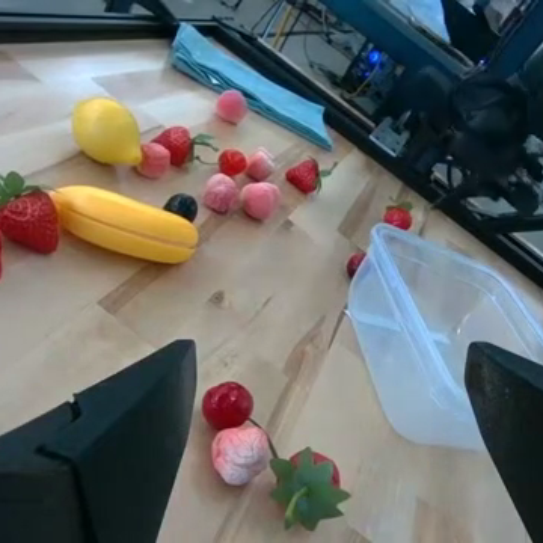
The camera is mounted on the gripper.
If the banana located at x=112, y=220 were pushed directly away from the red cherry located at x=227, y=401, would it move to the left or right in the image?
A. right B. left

B.

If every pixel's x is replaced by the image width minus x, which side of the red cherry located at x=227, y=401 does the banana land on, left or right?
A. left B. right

B.

